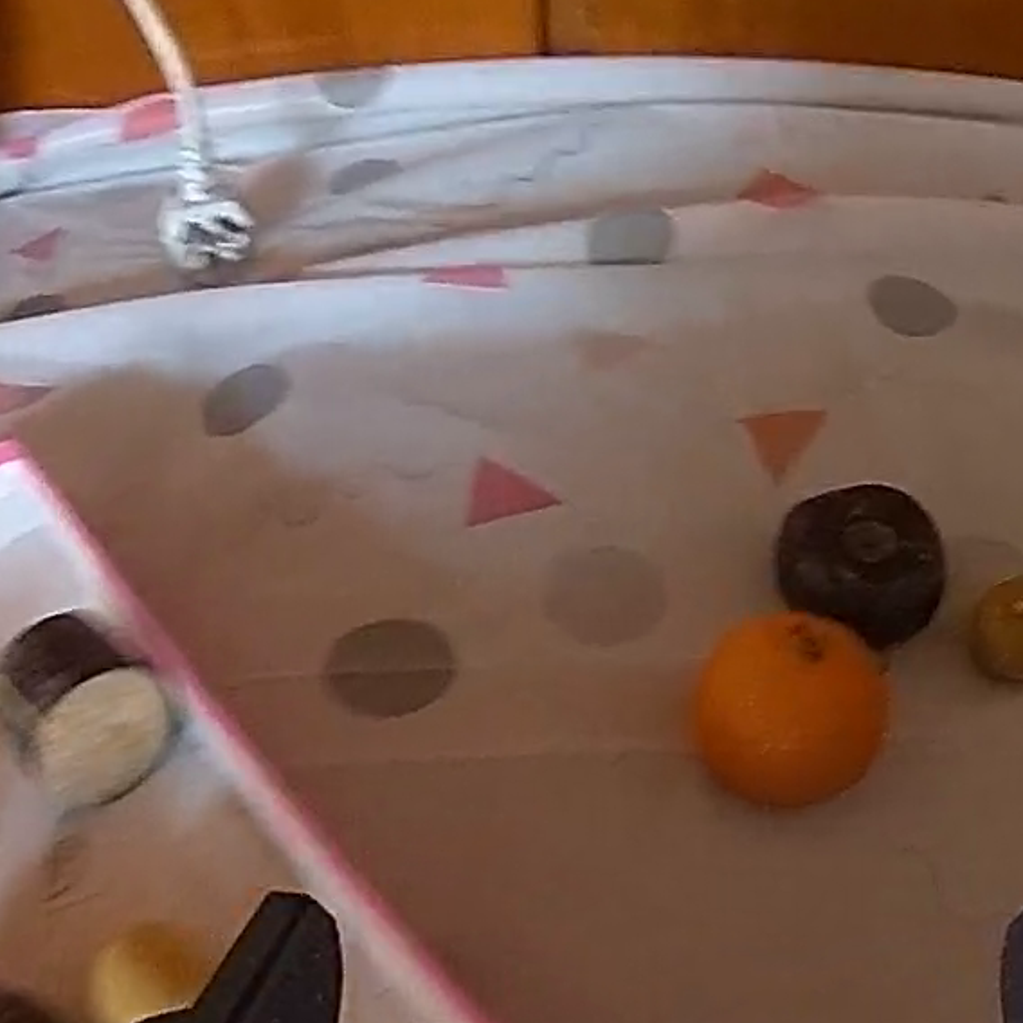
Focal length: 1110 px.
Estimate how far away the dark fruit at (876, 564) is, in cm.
26.3
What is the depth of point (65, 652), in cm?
20.3
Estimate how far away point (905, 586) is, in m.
0.253
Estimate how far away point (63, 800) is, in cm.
21.7
